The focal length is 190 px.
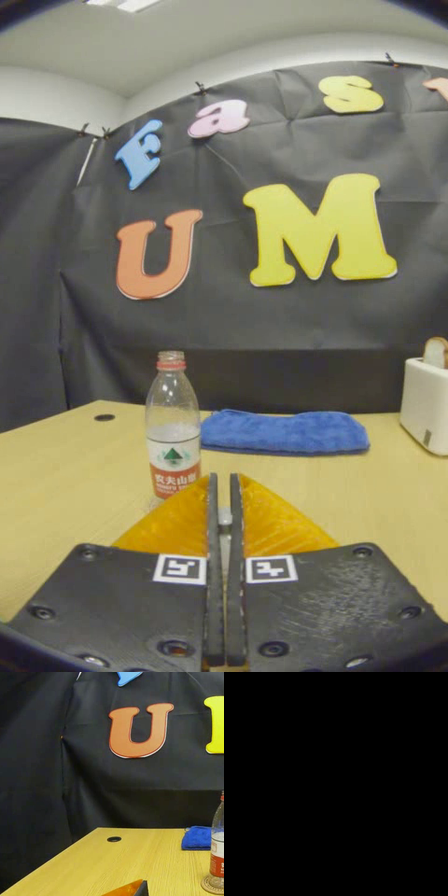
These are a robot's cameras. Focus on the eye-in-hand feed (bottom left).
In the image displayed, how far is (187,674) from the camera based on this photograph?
739mm

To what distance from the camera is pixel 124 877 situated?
39.4 centimetres

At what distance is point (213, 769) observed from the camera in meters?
0.670

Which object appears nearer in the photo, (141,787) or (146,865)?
(146,865)

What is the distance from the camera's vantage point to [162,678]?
799 millimetres

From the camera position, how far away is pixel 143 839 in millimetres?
644

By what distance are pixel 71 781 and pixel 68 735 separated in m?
0.265

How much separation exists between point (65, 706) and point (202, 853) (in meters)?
1.013

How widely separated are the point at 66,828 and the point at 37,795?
0.766 feet

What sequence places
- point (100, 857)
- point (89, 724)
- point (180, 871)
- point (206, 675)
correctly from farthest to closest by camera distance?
point (89, 724), point (206, 675), point (100, 857), point (180, 871)

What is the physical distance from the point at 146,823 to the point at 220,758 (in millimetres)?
440

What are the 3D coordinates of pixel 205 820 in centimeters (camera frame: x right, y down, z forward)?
(37.2, 16.8, 68.3)

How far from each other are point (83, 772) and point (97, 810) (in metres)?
0.214

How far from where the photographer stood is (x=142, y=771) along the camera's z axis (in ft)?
2.608

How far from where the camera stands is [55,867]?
1.556ft

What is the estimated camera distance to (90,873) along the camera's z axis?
0.429m

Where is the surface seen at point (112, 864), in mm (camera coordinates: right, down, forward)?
(-12, 236, 473)

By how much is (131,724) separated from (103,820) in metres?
0.506

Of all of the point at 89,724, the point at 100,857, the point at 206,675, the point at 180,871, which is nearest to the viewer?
the point at 180,871

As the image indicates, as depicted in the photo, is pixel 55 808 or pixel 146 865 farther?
pixel 55 808

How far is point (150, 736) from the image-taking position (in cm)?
79.4

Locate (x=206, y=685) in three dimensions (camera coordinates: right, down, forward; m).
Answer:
(0.363, -0.529, 0.690)

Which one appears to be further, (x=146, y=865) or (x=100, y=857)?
(x=100, y=857)
